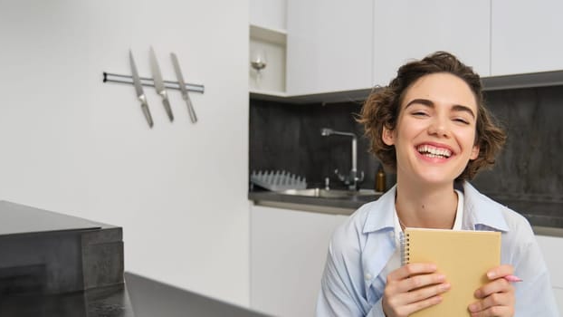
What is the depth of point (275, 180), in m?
2.74
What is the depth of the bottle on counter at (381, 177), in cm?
258.8
